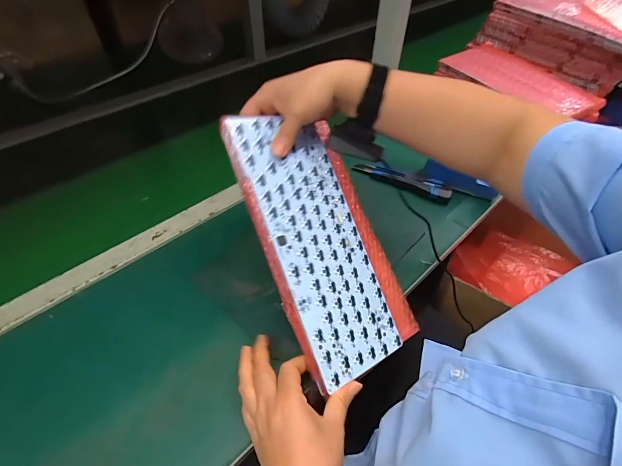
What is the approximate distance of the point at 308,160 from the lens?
414 mm

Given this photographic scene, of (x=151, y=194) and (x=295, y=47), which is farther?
(x=295, y=47)

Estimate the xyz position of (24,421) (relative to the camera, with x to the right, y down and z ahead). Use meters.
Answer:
(-0.308, 0.203, 0.362)

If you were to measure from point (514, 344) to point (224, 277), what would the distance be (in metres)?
0.35

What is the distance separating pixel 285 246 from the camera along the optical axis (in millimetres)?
362

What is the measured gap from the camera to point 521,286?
1.03 meters

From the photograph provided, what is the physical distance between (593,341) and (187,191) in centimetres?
79.2

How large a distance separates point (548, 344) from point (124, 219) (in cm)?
75.7

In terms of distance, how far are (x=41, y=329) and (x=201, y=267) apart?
20.3 centimetres

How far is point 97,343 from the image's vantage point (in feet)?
1.41

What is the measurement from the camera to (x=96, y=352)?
425 mm

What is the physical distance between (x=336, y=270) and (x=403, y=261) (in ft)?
0.52

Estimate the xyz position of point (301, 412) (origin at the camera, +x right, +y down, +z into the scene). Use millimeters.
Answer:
(-9, 162, 303)

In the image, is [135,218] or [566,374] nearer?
[566,374]

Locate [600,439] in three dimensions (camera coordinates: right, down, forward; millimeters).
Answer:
(142, 101, 165)

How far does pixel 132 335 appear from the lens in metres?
0.45

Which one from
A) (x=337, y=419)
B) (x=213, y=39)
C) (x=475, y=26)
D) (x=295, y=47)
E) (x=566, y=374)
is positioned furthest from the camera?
(x=475, y=26)

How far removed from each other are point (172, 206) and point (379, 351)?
0.61 meters

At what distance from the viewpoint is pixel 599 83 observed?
748mm

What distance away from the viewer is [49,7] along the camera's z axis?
1363 millimetres

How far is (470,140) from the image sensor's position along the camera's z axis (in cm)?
37.2

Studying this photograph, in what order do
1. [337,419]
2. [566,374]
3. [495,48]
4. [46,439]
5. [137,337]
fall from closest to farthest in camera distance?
[566,374] < [337,419] < [46,439] < [137,337] < [495,48]

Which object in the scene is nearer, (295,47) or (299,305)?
(299,305)
